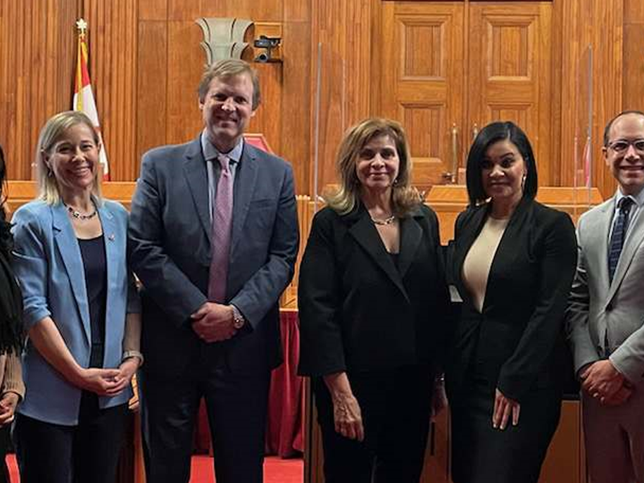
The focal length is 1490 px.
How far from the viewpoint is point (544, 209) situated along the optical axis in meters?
3.23

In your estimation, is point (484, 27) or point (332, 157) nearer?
point (332, 157)

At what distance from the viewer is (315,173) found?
4087mm

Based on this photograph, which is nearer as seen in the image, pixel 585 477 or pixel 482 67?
pixel 585 477

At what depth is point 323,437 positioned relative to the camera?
3.32 m

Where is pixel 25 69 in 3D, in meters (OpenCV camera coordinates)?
(-1.23, -0.72, 6.21)

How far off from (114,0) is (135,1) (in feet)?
1.54

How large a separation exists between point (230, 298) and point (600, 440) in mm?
871

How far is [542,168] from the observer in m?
9.51

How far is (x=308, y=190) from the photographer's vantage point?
443 cm

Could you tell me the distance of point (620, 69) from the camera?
26.5 feet

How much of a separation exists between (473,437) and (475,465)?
0.06m

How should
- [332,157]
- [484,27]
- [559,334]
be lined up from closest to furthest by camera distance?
[559,334]
[332,157]
[484,27]

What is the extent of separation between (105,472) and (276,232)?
2.18 ft

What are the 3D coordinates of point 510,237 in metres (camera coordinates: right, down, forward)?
(0.40, -0.01, 3.20)

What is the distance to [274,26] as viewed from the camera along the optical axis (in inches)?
187

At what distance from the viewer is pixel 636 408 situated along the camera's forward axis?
3.15m

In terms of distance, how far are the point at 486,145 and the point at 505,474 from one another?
2.35 ft

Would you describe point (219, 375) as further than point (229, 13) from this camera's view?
No

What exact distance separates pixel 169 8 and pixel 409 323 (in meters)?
1.90

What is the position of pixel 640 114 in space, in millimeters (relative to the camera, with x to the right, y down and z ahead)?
(705, -282, 3285)

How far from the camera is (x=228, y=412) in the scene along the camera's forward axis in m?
3.32

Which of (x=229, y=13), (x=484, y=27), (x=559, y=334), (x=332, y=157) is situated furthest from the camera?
(x=484, y=27)
